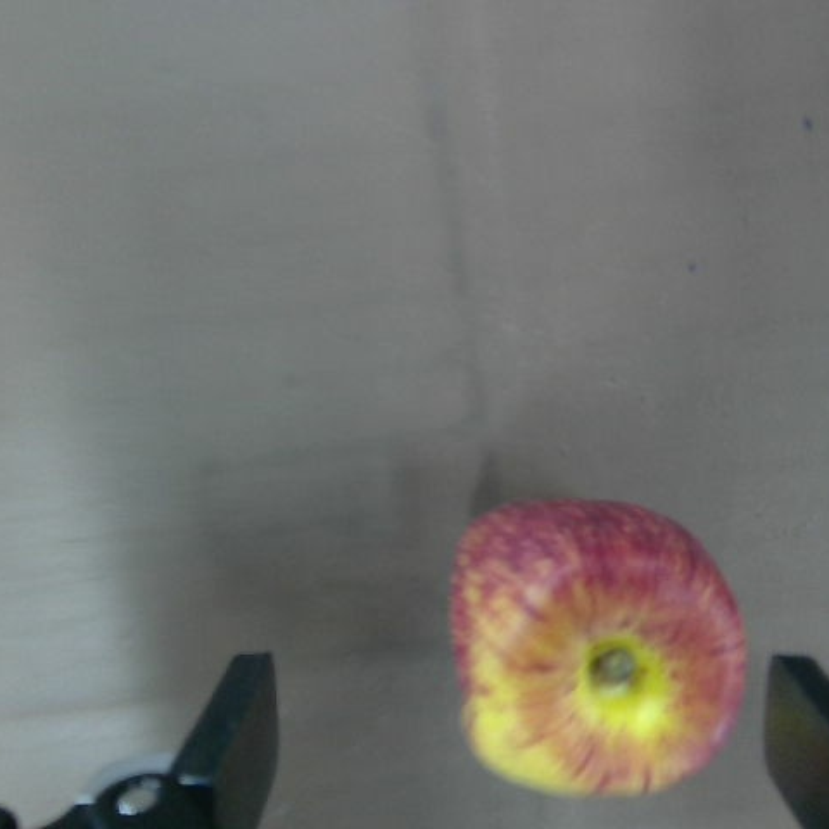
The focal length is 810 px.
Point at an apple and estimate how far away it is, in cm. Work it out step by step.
Pixel: (600, 651)
Edges: (598, 501), (598, 793)
Apparent span = 793 - 501 = 292 px
True span: about 6.1 cm
Depth = focal length * true span / apparent span = 810 * 6.1 / 292 = 16.9 cm
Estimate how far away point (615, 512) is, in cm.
18.1
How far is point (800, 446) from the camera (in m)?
0.231
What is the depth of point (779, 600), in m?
0.235
